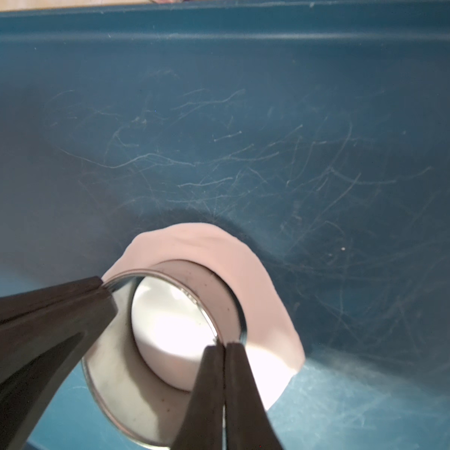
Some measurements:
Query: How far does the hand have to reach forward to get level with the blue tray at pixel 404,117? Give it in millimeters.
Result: 42mm
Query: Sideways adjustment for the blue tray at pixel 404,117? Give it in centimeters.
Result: 7.0cm right
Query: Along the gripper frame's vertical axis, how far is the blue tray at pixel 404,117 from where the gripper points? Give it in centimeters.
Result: 7.8cm up
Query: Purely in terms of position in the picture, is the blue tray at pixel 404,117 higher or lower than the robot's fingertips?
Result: higher
